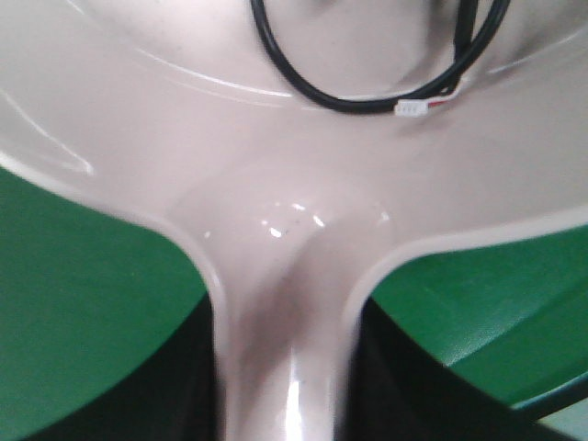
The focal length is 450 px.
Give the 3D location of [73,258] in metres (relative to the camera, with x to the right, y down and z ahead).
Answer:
(-0.101, 0.028, 0.224)

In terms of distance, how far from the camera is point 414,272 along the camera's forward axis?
19.8cm

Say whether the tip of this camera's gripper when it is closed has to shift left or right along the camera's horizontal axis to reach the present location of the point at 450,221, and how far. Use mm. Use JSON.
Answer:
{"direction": "right", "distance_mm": 36}

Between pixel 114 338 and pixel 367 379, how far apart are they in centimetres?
22.0

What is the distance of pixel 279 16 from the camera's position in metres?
0.118

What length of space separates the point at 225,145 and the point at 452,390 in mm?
88

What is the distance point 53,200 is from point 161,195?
115mm

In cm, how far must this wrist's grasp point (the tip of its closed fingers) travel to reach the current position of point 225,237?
2.6

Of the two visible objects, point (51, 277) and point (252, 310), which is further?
point (51, 277)

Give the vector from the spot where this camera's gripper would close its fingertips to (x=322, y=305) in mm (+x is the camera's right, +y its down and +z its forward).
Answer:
(13, 5, 30)

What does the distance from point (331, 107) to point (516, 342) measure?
0.150m

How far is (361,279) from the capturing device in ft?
0.342

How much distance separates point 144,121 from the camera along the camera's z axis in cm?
11.8

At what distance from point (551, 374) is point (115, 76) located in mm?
204

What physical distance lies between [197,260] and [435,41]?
81 millimetres

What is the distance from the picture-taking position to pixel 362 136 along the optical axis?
130 mm

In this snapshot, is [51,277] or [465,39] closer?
[465,39]

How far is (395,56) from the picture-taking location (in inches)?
4.70

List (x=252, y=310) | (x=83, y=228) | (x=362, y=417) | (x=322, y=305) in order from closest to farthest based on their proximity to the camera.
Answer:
1. (x=362, y=417)
2. (x=252, y=310)
3. (x=322, y=305)
4. (x=83, y=228)

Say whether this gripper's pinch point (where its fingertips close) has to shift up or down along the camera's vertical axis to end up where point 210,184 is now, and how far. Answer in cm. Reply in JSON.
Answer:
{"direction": "up", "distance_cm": 3.5}

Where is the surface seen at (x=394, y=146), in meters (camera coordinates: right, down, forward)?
(0.031, -0.015, 0.125)

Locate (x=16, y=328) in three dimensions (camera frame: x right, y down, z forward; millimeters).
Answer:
(-153, 74, 268)

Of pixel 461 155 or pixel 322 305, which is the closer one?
pixel 461 155

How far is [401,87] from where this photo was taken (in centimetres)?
13.0

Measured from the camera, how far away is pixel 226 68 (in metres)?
0.133

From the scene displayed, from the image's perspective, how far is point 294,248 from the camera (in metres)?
0.114

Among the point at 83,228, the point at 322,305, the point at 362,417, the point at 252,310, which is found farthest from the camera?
the point at 83,228
